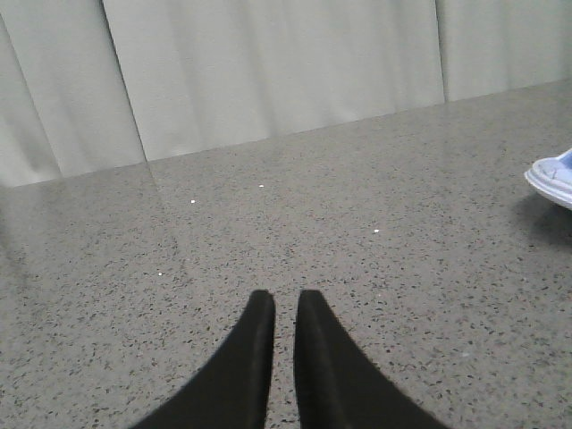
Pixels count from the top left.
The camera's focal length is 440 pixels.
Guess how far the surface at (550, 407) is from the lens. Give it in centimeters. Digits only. 17.8
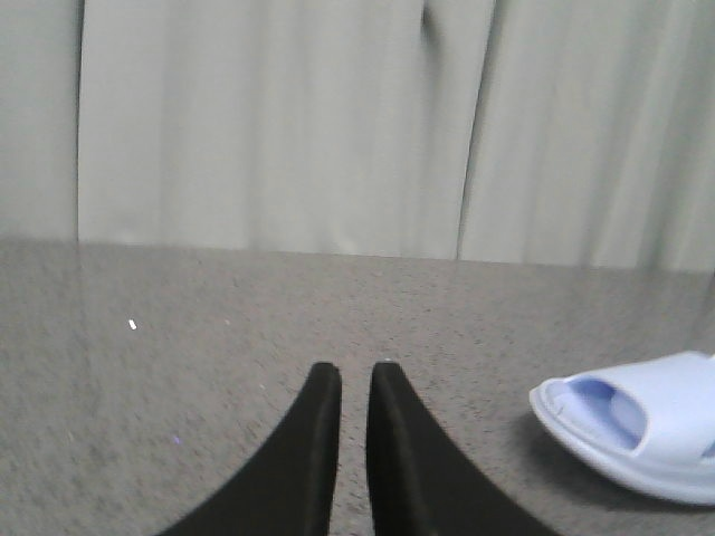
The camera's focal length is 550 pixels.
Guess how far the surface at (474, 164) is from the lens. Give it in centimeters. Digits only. 66.6
